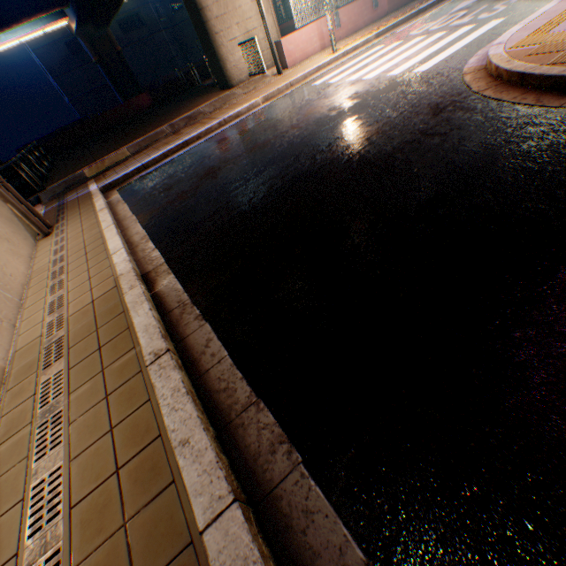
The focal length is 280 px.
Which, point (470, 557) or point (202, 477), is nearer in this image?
point (470, 557)

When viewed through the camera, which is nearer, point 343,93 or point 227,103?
point 343,93

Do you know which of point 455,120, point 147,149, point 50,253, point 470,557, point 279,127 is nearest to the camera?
point 470,557

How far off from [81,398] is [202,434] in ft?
4.51

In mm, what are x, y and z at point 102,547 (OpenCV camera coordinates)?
(-1020, 1494, 1597)

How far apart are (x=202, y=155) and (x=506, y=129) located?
22.1 feet

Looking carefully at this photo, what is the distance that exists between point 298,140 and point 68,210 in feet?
20.7

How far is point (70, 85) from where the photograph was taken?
38.8 meters

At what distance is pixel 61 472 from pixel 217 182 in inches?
201

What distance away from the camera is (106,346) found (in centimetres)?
288

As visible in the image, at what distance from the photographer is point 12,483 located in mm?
2100

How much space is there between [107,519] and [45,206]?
10.5 metres

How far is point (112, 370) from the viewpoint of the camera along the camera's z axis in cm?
260

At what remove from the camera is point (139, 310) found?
312cm

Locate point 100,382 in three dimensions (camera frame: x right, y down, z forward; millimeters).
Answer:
(-1637, 892, 2537)

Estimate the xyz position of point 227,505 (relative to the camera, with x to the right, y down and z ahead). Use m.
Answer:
(-0.30, 1.21, 1.53)

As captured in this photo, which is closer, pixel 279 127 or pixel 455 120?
pixel 455 120

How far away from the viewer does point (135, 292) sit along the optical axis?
343cm

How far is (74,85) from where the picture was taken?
39031 millimetres

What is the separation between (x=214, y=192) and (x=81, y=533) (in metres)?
4.99

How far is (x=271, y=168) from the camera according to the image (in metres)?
5.36

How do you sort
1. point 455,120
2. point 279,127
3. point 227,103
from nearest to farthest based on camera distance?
point 455,120
point 279,127
point 227,103

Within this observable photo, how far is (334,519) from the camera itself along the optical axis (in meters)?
1.50
